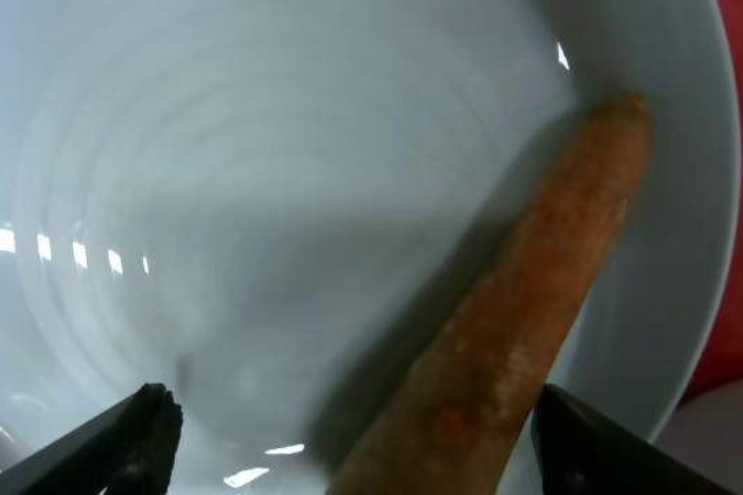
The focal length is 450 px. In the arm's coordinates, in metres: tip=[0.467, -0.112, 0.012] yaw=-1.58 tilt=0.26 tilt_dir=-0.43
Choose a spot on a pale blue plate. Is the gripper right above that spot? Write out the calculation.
Pale blue plate: at (260, 180)
Where the gripper would land: (345, 373)
Error right in the image: about -0.018 m
Error up in the image: about 0.047 m
Image right, in the arm's axes = (cos(yaw), sin(yaw)) = (cos(-1.58), sin(-1.58)) = (-0.009, -1.000)
Image up, in the arm's axes = (-sin(yaw), cos(yaw)) = (1.000, -0.009)
Move = error right * image right + error up * image up = -0.018 * (-0.009, -1.000) + 0.047 * (1.000, -0.009) = (0.047, 0.018) m
Goal = tip + move = (0.467, -0.112) + (0.047, 0.018) = (0.514, -0.094) m
Distance to move = sqrt(0.047^2 + 0.018^2) = 0.050 m
Lined up (within 0.02 m)? 0.050 >= 0.02, so no
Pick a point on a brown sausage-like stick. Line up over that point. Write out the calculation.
Brown sausage-like stick: at (520, 316)
Where the gripper would land: (345, 373)
Error right in the image: about 0.033 m
Error up in the image: about 0.021 m
Image right, in the arm's axes = (cos(yaw), sin(yaw)) = (cos(-1.58), sin(-1.58)) = (-0.009, -1.000)
Image up, in the arm's axes = (-sin(yaw), cos(yaw)) = (1.000, -0.009)
Move = error right * image right + error up * image up = 0.033 * (-0.009, -1.000) + 0.021 * (1.000, -0.009) = (0.021, -0.033) m
Goal = tip + move = (0.467, -0.112) + (0.021, -0.033) = (0.488, -0.145) m
Distance to move = sqrt(0.021^2 + (-0.033)^2) = 0.039 m
Lined up to begin with (within 0.02 m)? 0.039 >= 0.02, so no
